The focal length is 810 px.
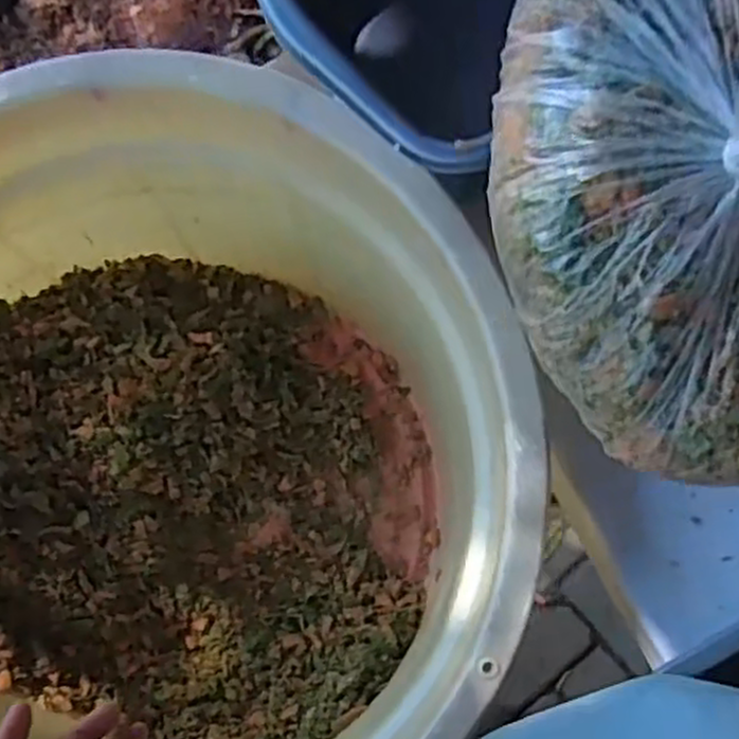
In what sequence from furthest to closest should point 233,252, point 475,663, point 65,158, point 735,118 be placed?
point 233,252, point 65,158, point 475,663, point 735,118

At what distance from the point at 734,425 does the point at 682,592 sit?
0.25 meters

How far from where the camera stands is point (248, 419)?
27.50 inches

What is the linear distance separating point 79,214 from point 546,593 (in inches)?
35.14

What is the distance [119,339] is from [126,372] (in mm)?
30

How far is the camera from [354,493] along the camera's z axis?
70.8cm

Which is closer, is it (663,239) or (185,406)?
(663,239)

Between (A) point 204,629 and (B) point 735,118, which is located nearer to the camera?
(B) point 735,118

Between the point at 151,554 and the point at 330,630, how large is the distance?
0.543 feet

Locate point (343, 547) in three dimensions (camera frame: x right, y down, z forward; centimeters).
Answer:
(-2.2, 16.1, 69.2)

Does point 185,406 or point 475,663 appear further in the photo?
point 185,406

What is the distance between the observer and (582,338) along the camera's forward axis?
0.986 ft

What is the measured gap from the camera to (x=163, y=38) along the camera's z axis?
1.62 metres

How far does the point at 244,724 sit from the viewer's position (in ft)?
2.03

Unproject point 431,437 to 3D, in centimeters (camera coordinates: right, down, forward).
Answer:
(5.4, 6.7, 71.1)

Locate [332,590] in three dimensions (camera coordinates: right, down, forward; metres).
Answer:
(-0.031, 0.196, 0.679)

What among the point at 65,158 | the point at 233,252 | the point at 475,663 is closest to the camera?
the point at 475,663

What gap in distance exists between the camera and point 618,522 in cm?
51.3

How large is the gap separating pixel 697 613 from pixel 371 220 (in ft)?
1.10

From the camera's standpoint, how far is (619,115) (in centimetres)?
28.7

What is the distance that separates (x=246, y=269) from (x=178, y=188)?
113 millimetres

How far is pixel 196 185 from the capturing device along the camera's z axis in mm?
658

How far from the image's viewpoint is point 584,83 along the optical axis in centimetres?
29.2
